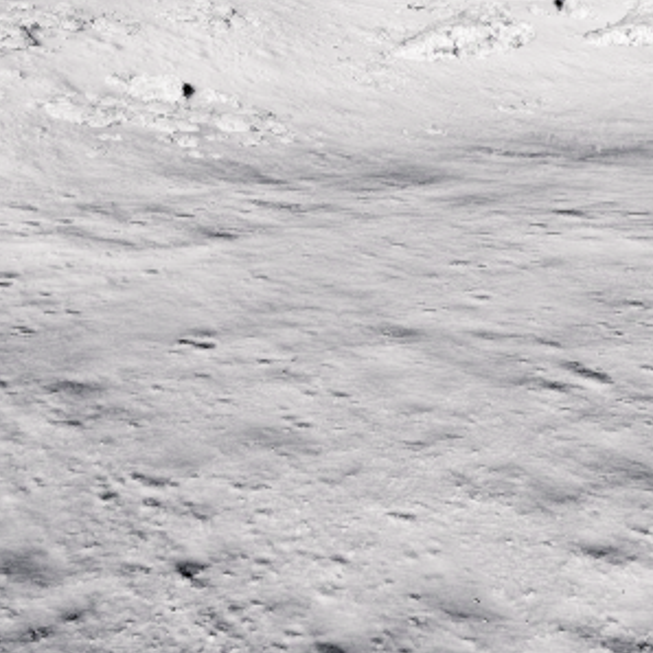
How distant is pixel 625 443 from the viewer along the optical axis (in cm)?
1226

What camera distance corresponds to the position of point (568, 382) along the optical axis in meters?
13.8

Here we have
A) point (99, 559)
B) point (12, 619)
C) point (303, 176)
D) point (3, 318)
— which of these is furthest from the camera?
point (303, 176)

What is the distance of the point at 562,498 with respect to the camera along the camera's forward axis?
440 inches

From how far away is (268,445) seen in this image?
1235 centimetres

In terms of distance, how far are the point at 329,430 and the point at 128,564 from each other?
12.4 ft

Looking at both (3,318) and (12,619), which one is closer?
(12,619)

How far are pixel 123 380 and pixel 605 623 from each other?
362 inches

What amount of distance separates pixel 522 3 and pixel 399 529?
5598cm

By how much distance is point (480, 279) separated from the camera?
18.1 meters

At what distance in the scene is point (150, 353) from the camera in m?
15.1

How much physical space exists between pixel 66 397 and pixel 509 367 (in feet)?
27.5

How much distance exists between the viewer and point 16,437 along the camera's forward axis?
12755 mm

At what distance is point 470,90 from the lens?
4103 cm

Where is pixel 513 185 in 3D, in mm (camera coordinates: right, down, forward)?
(7290, -5517, 26082)

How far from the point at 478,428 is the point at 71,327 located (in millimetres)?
9133

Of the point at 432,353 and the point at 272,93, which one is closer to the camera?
the point at 432,353

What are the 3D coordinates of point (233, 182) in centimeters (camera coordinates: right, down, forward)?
(-348, -558, 2661)

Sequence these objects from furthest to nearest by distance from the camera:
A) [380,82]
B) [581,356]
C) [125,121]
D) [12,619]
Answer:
[380,82]
[125,121]
[581,356]
[12,619]

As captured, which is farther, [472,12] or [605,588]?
[472,12]

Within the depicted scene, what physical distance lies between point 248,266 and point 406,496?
31.5 feet

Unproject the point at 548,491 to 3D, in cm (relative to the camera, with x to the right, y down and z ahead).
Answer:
(350, 248, 1130)

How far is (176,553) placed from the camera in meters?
10.4
